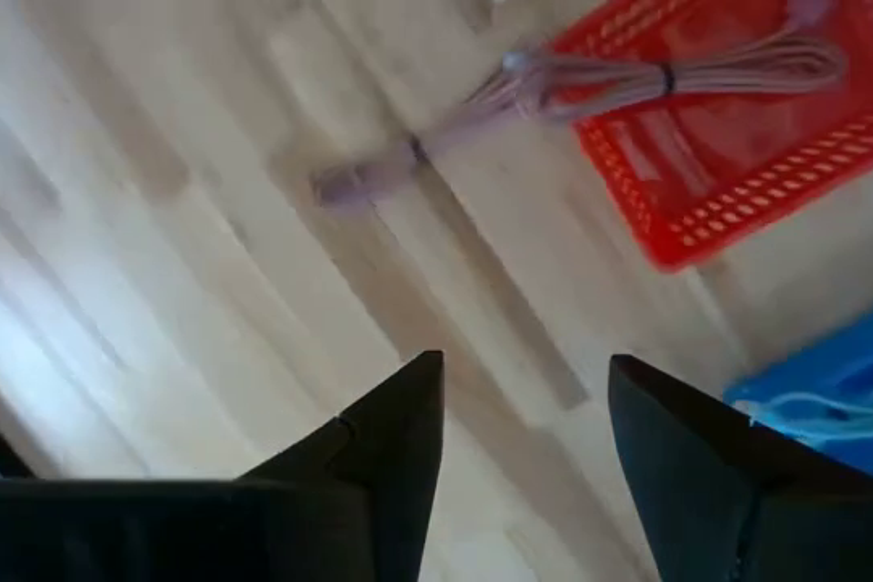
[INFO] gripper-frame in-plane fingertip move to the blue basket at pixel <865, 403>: 17.3 centimetres to the right, then 7.7 centimetres down
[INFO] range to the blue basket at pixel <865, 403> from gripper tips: 22.3 centimetres
